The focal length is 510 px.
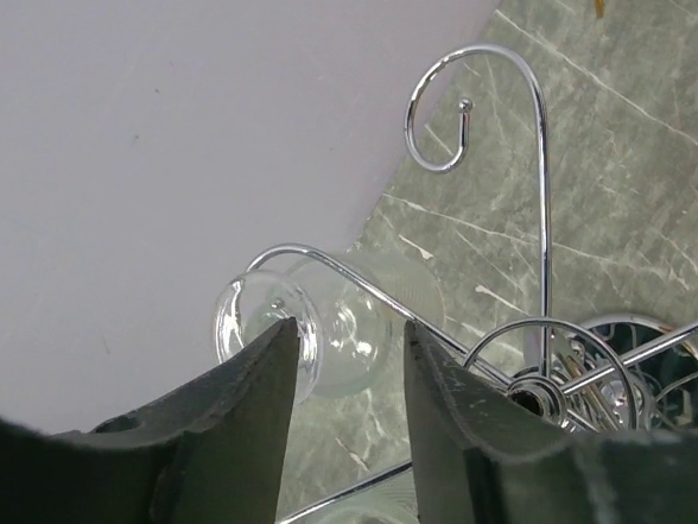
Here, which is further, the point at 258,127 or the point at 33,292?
the point at 258,127

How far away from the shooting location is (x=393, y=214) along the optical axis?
584 millimetres

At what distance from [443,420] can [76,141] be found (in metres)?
0.36

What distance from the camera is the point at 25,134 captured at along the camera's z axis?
33.9cm

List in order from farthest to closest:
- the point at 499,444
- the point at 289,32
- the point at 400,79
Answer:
1. the point at 400,79
2. the point at 289,32
3. the point at 499,444

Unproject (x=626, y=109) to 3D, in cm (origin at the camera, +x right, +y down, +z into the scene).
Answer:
(26.3, -14.4, 47.4)

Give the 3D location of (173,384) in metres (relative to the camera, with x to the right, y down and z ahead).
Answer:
(-0.180, 0.126, 0.534)

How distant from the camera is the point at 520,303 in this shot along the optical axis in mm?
484

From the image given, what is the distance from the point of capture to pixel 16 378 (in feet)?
1.37

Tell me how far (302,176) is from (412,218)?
135mm

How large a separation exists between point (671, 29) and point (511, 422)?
0.54 meters

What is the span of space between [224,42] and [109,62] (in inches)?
3.41

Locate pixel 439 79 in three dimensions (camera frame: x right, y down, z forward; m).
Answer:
(0.103, -0.206, 0.577)

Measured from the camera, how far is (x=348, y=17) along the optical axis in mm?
457

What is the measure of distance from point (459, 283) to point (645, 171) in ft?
0.65

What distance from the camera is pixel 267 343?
0.12 m

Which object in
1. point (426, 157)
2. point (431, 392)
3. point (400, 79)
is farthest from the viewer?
point (426, 157)

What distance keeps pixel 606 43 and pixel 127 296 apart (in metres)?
0.51

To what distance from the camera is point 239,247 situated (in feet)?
1.66

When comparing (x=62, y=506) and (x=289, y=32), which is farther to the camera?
(x=289, y=32)

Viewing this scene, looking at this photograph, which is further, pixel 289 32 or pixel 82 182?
pixel 289 32

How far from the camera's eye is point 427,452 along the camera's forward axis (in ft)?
0.28

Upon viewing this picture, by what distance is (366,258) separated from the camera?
59.0 cm
